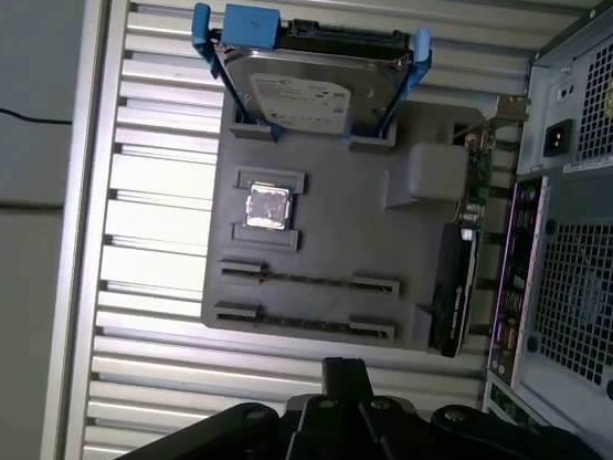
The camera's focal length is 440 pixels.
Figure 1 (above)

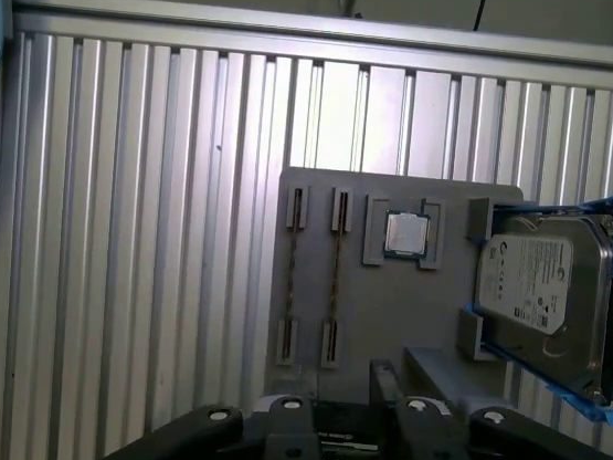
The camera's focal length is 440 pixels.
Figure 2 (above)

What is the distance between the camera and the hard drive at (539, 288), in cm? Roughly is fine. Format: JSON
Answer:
{"result_cm": 27}
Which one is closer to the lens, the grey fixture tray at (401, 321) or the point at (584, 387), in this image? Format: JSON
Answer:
{"result": "point at (584, 387)"}
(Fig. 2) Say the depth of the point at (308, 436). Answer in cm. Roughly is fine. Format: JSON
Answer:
{"result_cm": 9}
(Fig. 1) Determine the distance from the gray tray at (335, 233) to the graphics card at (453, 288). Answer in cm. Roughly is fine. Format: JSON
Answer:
{"result_cm": 11}
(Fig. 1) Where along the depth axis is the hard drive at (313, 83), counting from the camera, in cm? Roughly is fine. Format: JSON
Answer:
{"result_cm": 25}
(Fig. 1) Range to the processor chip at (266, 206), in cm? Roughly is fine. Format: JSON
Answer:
{"result_cm": 35}
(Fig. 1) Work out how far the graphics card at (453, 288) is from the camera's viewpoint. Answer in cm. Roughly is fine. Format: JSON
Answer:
{"result_cm": 29}
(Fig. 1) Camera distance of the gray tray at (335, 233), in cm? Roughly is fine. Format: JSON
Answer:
{"result_cm": 36}
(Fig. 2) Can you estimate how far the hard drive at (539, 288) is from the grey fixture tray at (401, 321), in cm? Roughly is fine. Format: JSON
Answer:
{"result_cm": 12}
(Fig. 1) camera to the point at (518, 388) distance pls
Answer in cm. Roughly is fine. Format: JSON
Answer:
{"result_cm": 30}
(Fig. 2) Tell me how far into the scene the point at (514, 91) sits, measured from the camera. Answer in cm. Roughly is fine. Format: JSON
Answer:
{"result_cm": 37}
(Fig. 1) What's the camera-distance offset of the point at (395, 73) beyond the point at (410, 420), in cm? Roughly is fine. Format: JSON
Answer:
{"result_cm": 12}
